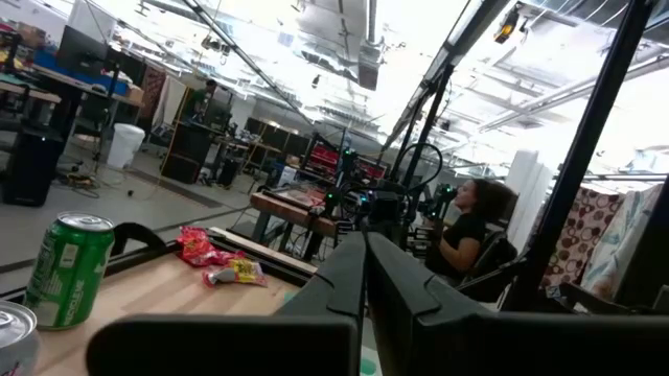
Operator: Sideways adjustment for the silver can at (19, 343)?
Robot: left: 19.5 centimeters
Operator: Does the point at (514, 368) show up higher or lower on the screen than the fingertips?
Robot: lower
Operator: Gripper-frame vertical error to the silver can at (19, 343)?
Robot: down: 9.5 centimeters
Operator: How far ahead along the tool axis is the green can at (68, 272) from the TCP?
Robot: roughly 21.1 centimeters
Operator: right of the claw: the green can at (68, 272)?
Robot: no
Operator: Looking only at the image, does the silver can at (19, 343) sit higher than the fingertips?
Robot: no
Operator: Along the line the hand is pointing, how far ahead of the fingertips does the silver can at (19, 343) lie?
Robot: roughly 5.7 centimeters
